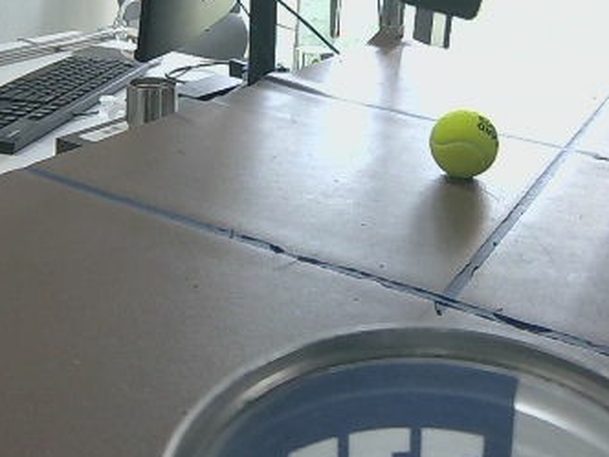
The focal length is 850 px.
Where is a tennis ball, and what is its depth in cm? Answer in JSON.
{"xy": [465, 144], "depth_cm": 80.2}
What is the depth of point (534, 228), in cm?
73.2
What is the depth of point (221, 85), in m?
1.365
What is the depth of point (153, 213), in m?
0.694
